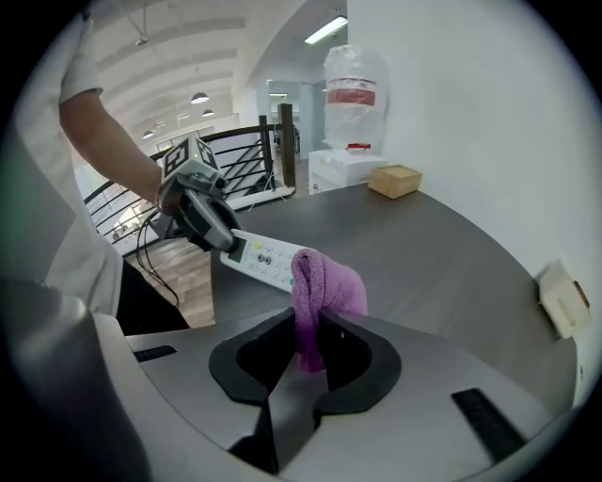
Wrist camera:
### Guess how far pixel (x=230, y=301) is from the lens. Report lengths in metres. No need to be exact. Leave out the unit.
0.20

### Range to pixel (x=195, y=179) (metres)? No need to be exact. Leave out the unit.
0.17

### Work out whether pixel (x=376, y=124) or pixel (x=242, y=247) is the more distant one.
pixel (x=376, y=124)

### Depth to pixel (x=258, y=226), please. Report lengths in metres. No need to be exact. Leave out the unit.
0.34

### How far away from the viewer does pixel (x=182, y=268) sit (metres)? No need to be exact. Leave out the unit.
1.13

